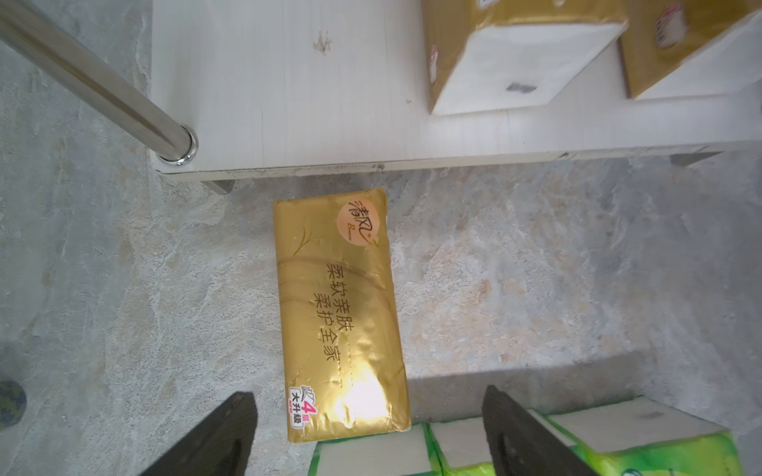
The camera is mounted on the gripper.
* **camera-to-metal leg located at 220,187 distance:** 0.245 meters
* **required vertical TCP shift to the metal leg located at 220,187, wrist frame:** up: 0.023 meters
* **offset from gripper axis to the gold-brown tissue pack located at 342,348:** left: 0.020 meters, then down: 0.049 meters
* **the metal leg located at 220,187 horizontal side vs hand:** left
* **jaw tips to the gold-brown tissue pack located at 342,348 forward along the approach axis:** 0.068 meters
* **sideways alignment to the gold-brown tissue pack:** left: 0.020 meters
